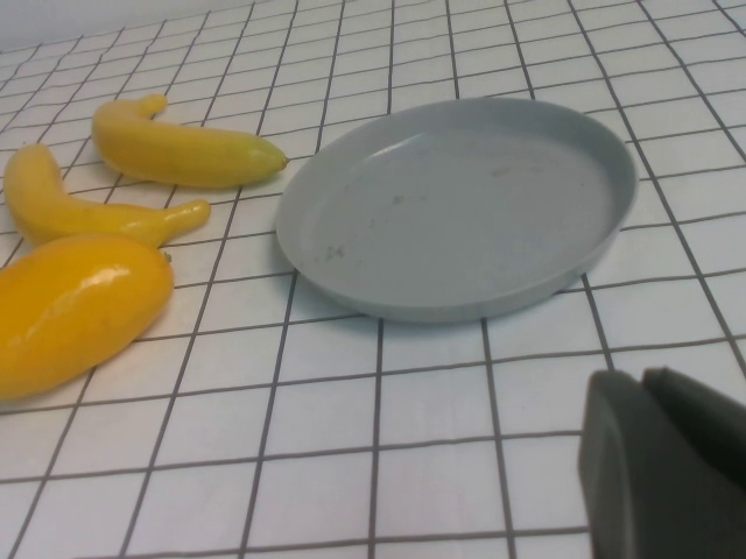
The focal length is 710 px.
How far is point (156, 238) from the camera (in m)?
0.412
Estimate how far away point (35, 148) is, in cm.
50.7
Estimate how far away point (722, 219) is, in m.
0.345
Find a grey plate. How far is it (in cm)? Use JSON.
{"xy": [455, 210], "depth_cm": 38.9}
